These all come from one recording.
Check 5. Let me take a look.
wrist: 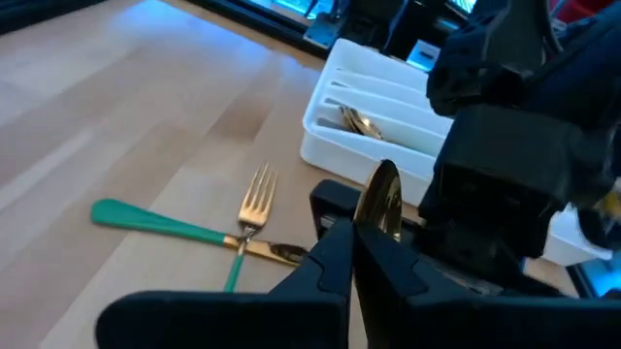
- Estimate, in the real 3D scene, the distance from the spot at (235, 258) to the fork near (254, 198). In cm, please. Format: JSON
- {"estimate_cm": 6.7}
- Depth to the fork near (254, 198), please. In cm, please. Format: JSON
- {"estimate_cm": 30.4}
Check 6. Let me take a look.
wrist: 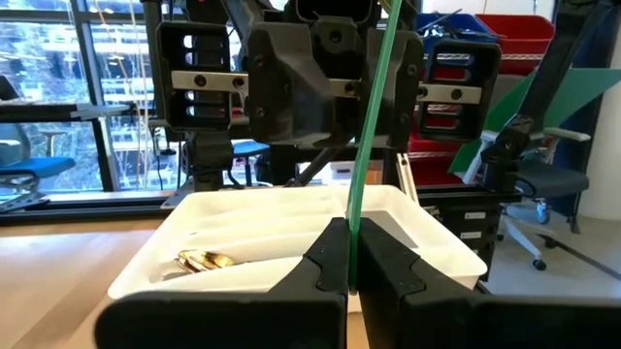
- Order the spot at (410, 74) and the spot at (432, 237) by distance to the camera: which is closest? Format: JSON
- {"estimate": "spot at (410, 74)"}
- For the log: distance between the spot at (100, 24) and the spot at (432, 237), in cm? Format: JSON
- {"estimate_cm": 361.8}
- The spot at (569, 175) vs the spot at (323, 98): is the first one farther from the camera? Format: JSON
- {"estimate": true}
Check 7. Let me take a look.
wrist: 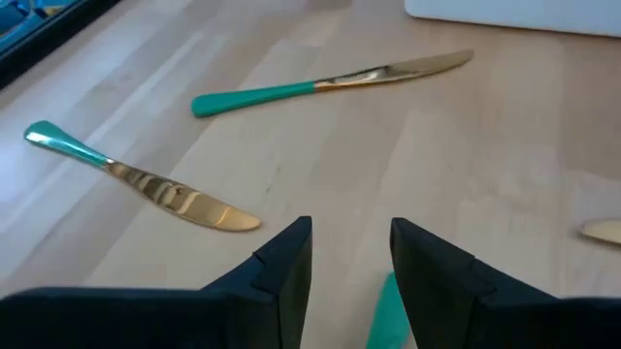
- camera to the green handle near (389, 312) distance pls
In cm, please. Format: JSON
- {"estimate_cm": 15.4}
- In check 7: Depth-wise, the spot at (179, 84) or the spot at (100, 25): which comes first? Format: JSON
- {"estimate": "spot at (179, 84)"}
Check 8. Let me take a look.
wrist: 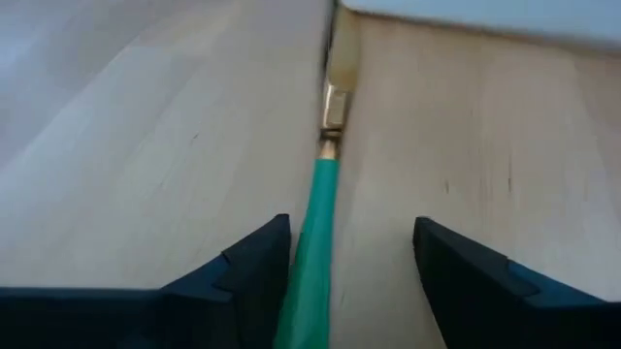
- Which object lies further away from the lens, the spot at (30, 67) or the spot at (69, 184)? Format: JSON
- {"estimate": "spot at (30, 67)"}
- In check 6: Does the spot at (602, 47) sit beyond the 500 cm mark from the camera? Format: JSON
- {"estimate": false}
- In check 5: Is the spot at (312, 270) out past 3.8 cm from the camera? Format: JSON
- {"estimate": true}
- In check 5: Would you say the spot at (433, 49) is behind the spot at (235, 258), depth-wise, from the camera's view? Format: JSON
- {"estimate": true}
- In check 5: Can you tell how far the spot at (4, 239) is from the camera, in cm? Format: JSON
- {"estimate_cm": 21.3}
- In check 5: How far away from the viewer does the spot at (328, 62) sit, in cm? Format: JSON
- {"estimate_cm": 44.0}
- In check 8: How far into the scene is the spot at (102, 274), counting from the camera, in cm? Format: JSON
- {"estimate_cm": 9.8}
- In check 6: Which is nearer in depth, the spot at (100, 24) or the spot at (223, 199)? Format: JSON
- {"estimate": "spot at (223, 199)"}
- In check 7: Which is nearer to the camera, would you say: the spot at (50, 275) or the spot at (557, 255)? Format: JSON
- {"estimate": "spot at (557, 255)"}
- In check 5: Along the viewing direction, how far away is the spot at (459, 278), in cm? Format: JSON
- {"estimate_cm": 15.7}
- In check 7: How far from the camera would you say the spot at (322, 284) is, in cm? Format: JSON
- {"estimate_cm": 16.7}
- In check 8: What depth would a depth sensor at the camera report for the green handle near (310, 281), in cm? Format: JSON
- {"estimate_cm": 9.5}
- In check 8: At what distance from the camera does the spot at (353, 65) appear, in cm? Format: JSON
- {"estimate_cm": 14.1}
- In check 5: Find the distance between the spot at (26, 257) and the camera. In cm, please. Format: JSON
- {"estimate_cm": 21.0}
